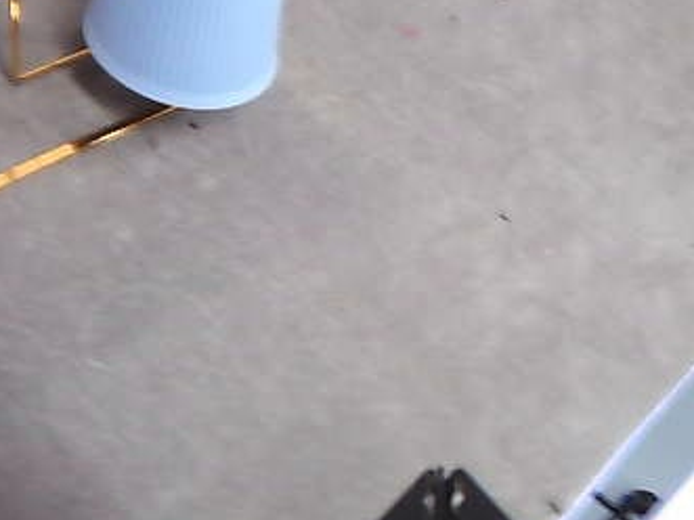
pixel (179, 221) or pixel (202, 516) nearer to camera -> pixel (202, 516)
Give me the range from the camera to pixel (525, 66). I need it in centimeters. -> approximately 58.0 cm
What's the range from the camera to pixel (311, 462) in centimeters? -> approximately 39.4 cm
Would pixel (365, 114) be more than 75 cm from the camera in this shot? -> no
Guess how far pixel (562, 55) is from the lens. I need it in centimeters. -> approximately 59.7 cm
